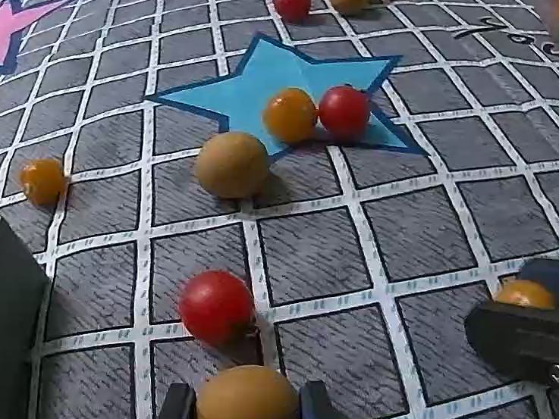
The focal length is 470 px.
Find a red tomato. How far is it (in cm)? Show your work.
Pixel: (215, 300)
Opposite edges: (200, 273), (232, 338)
Span in pixels = sqrt((232 - 200)**2 + (338 - 273)**2) = 72 px
True span ~ 2.1 cm
Distance = focal length * true span / span in pixels = 470 * 2.1 / 72 = 13.7 cm
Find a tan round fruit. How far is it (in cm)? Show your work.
Pixel: (232, 163)
Opposite edges: (194, 165), (268, 165)
Span in pixels = 268 - 194 = 74 px
True span ~ 2.7 cm
Distance = focal length * true span / span in pixels = 470 * 2.7 / 74 = 17.1 cm
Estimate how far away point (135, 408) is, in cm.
13.3
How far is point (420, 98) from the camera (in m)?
0.202
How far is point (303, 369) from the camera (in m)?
0.135
